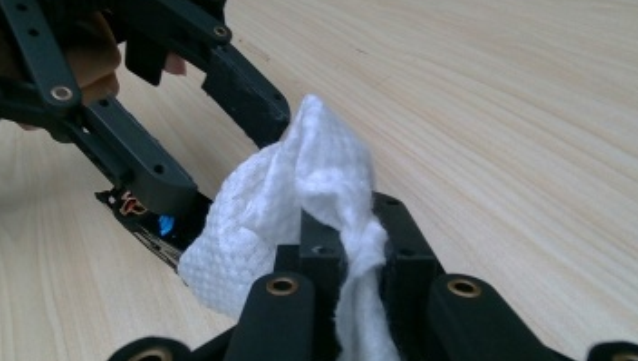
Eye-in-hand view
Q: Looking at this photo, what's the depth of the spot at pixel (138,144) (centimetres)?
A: about 11.9 cm
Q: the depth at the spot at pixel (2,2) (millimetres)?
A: about 122 mm
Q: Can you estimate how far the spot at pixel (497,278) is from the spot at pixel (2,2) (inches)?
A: about 8.2 in
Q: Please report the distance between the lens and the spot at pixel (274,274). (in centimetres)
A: about 7.2 cm
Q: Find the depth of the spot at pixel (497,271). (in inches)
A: about 6.9 in
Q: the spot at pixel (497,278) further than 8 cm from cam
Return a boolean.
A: true
